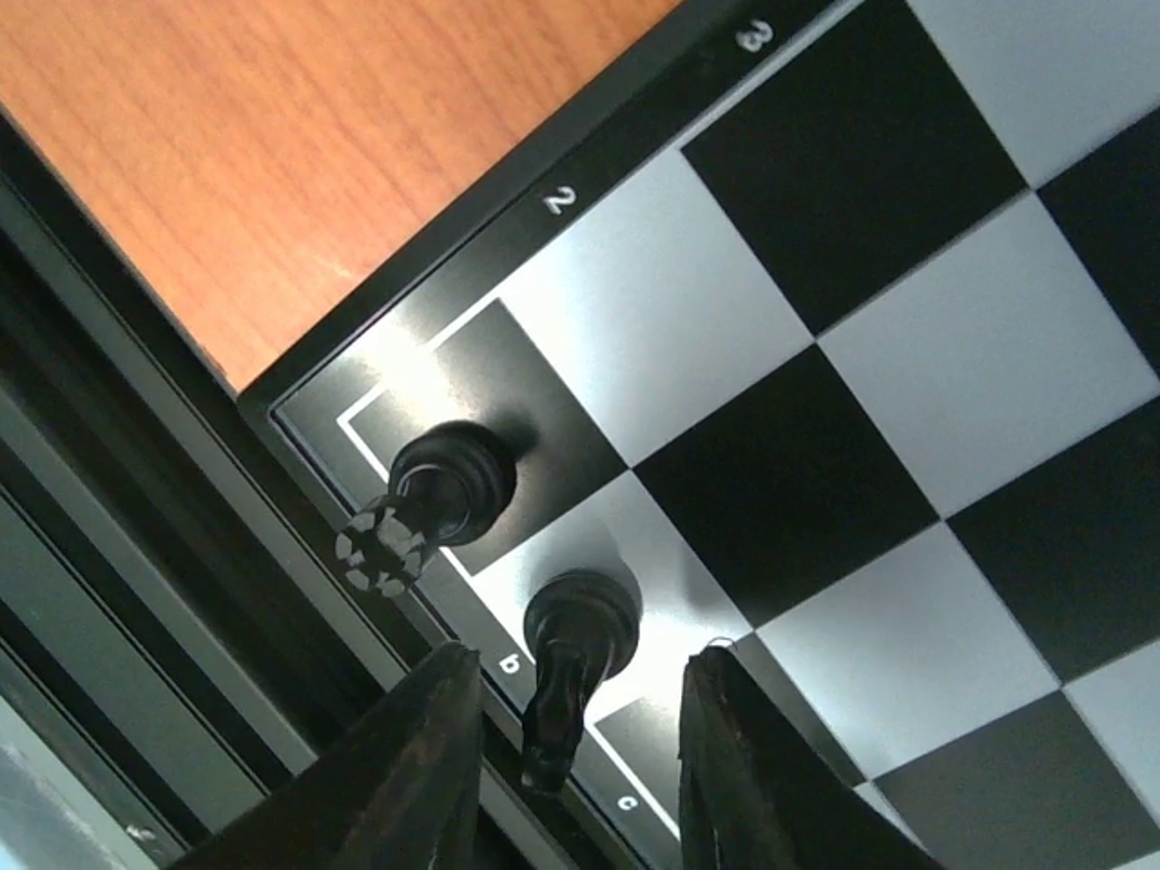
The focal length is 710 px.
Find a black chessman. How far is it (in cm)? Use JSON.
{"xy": [454, 479], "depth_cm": 10.0}
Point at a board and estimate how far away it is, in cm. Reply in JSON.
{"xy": [807, 343], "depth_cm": 9.7}
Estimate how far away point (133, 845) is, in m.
0.166
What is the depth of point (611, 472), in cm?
10.6
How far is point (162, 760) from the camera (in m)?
0.159
